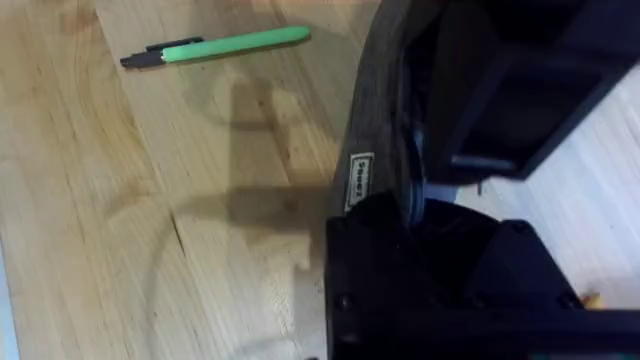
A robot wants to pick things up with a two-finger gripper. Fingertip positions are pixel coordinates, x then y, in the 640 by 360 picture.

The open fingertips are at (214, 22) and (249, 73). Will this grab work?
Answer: Yes

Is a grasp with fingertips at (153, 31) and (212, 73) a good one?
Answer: No

